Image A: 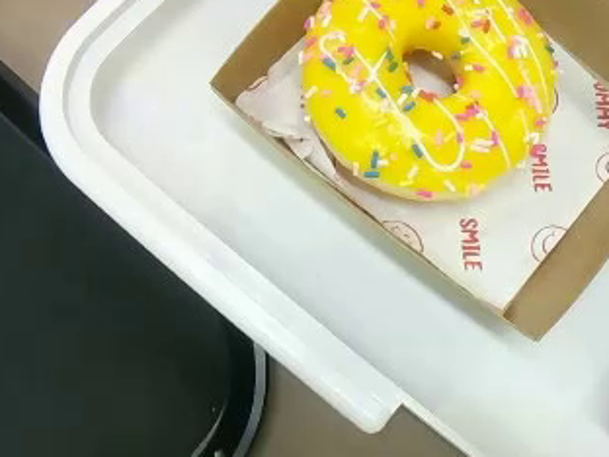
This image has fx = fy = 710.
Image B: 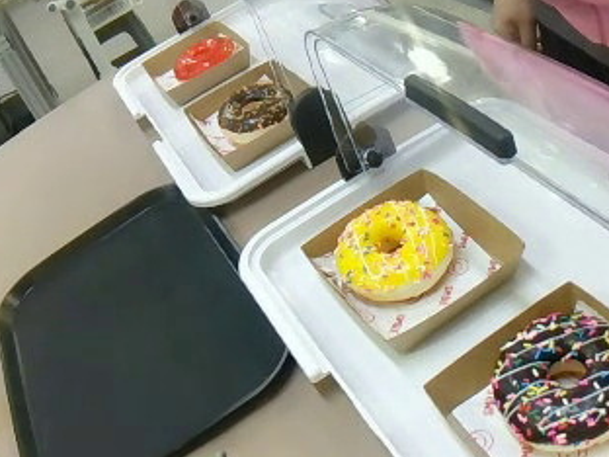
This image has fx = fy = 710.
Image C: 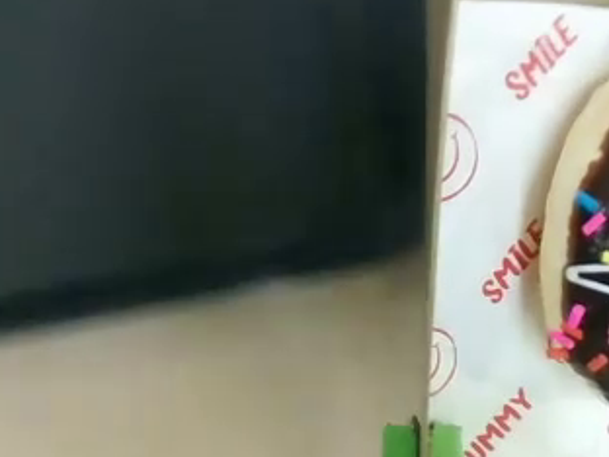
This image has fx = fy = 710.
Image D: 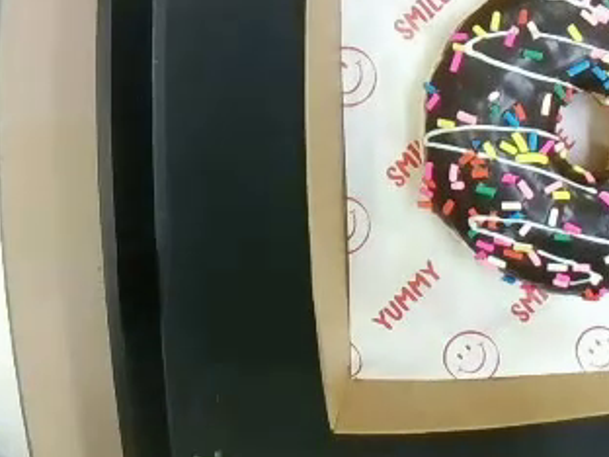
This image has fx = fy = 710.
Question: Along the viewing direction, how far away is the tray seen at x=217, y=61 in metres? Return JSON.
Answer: {"result_m": 0.216}

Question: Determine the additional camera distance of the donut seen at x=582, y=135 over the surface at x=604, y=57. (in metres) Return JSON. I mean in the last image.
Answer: {"result_m": 0.029}

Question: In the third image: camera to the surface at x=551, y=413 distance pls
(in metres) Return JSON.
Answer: {"result_m": 0.140}

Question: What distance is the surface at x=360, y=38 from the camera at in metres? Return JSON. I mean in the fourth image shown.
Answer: {"result_m": 0.207}

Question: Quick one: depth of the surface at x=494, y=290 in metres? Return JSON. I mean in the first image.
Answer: {"result_m": 0.250}

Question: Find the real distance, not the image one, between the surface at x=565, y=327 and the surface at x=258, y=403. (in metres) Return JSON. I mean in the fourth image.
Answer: {"result_m": 0.105}

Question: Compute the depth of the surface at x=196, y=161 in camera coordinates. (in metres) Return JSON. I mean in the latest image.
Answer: {"result_m": 0.221}

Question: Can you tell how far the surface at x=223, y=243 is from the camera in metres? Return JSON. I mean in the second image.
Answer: {"result_m": 0.674}

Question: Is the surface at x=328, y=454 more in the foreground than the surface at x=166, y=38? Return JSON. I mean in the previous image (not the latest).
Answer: {"result": false}

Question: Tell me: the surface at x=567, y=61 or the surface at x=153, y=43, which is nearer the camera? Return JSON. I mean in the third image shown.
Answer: {"result": "surface at x=567, y=61"}

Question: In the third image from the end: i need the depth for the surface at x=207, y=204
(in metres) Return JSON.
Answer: {"result_m": 0.702}

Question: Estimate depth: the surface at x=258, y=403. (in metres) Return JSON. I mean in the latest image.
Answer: {"result_m": 0.233}

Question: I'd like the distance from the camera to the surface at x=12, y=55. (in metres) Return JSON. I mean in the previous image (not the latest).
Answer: {"result_m": 0.229}

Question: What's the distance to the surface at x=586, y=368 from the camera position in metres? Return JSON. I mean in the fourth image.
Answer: {"result_m": 0.216}

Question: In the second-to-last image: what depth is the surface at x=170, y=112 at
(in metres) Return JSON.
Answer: {"result_m": 0.241}

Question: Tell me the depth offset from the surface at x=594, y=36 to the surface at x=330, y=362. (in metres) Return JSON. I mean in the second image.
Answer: {"result_m": -0.153}

